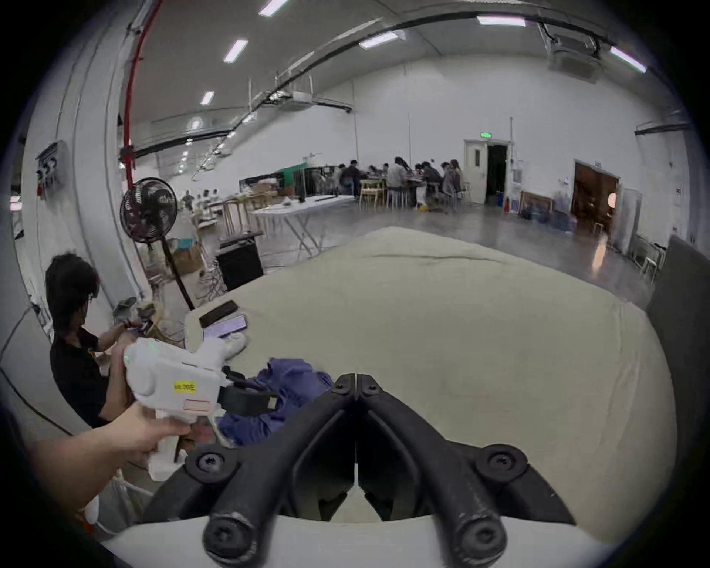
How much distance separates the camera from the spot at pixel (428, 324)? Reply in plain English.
I'd say 0.59 metres.

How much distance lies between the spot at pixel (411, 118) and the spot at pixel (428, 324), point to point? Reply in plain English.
~7.96 metres

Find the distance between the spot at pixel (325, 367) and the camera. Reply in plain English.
The camera is 0.49 metres from the spot at pixel (325, 367).

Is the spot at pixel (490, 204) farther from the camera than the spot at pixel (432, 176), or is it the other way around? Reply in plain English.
That would be the spot at pixel (490, 204).

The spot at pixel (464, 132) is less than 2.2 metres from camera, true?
No

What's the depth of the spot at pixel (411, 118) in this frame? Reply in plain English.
Around 5.65 metres.

